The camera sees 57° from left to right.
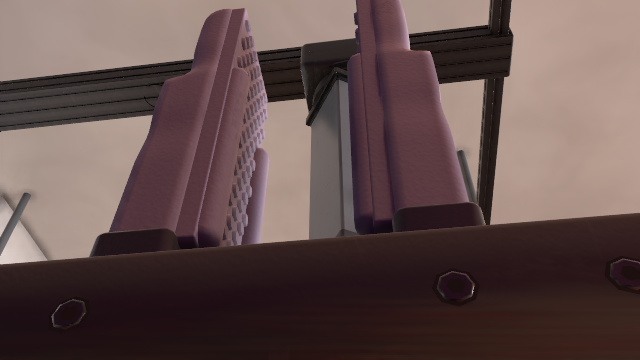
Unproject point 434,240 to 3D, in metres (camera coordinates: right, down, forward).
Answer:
(0.013, 0.007, 0.067)

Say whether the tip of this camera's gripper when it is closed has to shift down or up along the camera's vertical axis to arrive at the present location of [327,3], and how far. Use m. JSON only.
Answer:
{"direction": "up", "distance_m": 0.531}

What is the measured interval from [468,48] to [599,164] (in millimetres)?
1165

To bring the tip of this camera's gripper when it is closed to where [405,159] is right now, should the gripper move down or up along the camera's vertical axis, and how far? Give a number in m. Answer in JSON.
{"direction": "down", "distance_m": 0.030}

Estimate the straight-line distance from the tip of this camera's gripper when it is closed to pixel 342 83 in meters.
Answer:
1.194

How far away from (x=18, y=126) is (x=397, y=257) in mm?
1801

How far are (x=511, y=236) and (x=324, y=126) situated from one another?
1.246 meters

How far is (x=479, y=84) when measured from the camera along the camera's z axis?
2077 millimetres

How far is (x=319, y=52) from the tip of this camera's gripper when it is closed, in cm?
128.9

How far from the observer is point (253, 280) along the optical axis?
0.218ft

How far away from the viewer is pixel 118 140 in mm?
2256

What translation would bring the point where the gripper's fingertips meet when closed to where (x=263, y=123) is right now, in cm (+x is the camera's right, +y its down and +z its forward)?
(-1.2, 1.9, 0.1)

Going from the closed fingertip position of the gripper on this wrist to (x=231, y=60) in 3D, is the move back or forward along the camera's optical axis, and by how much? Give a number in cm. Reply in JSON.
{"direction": "back", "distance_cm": 2.6}

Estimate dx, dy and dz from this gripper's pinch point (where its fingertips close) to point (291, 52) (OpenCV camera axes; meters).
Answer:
(-0.072, -0.300, 1.379)

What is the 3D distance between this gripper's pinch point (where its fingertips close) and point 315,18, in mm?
1823

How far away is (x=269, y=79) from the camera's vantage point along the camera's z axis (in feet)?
5.034

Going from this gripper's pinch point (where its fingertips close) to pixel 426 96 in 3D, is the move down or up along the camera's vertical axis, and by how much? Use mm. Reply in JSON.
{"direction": "down", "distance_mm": 18}

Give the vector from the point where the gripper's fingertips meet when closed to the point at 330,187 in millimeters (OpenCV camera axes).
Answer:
(23, 48, 977)

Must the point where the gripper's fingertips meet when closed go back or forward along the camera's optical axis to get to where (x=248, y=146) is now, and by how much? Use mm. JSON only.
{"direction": "back", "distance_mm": 22}

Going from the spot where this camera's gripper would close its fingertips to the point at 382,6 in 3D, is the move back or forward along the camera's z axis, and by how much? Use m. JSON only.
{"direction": "back", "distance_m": 0.019}
